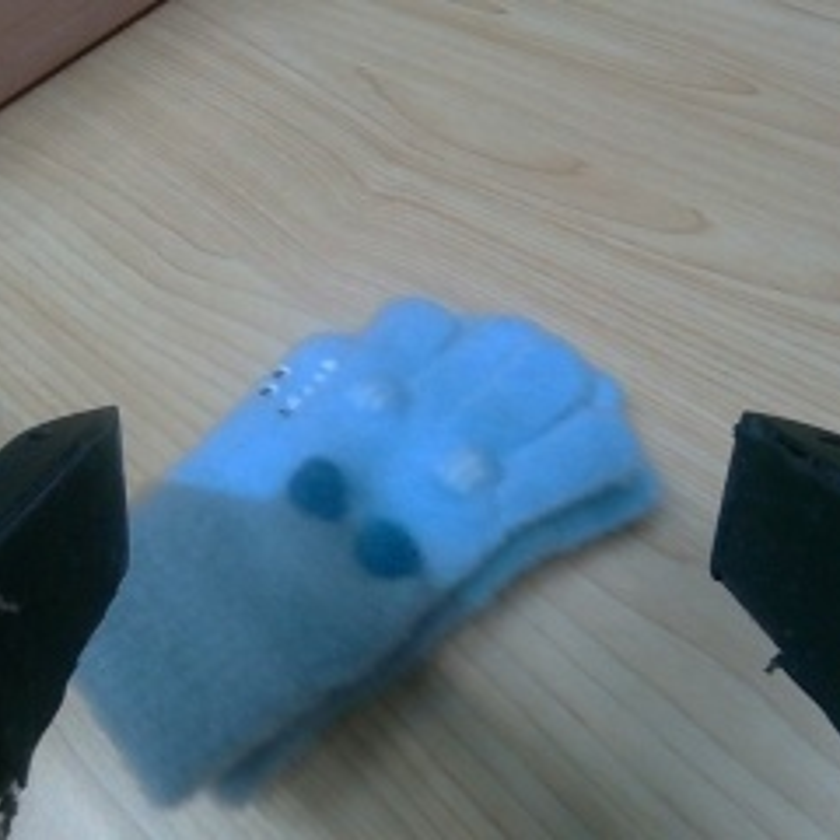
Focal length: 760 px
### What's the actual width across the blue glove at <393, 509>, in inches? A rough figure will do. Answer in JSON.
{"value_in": 3}

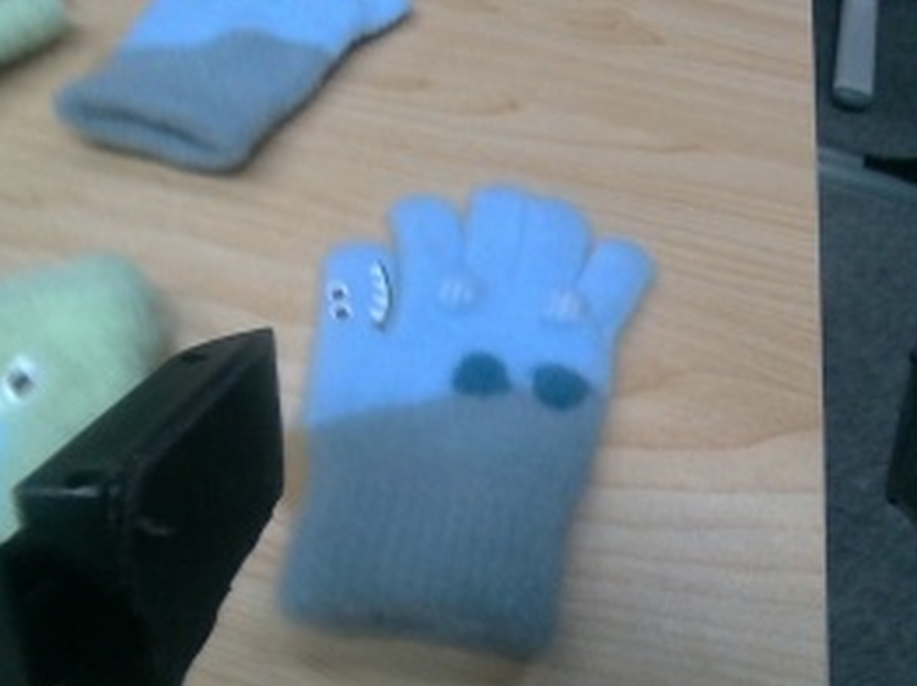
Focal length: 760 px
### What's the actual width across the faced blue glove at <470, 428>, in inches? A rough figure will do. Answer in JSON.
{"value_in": 3}

